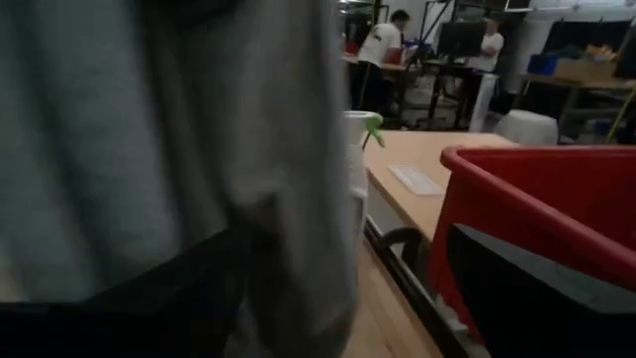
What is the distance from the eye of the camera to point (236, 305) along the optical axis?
0.09 m

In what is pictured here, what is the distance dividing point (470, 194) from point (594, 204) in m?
0.34

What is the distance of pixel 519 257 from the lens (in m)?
0.08

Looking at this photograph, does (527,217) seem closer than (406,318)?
Yes

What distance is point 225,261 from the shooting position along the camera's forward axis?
84 mm

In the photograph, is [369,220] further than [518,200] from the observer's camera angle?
Yes

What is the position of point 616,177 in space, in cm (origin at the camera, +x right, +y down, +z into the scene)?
(50.3, -0.5, 53.9)

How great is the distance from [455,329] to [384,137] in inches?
30.26

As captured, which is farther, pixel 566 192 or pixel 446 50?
pixel 446 50

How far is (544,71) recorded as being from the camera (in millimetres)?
2923

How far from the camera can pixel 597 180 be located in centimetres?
53.6

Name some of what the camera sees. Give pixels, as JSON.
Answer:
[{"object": "spray bottle", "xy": [360, 149]}, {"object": "tan table", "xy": [438, 170]}]

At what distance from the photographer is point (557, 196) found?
52.7cm

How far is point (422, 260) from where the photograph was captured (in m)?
0.57

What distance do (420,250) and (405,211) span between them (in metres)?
0.11

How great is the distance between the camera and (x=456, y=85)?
3.47 metres

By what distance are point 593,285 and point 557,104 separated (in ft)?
11.39

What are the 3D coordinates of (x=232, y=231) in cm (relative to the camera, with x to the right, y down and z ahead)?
(-2.6, 1.5, 9.6)
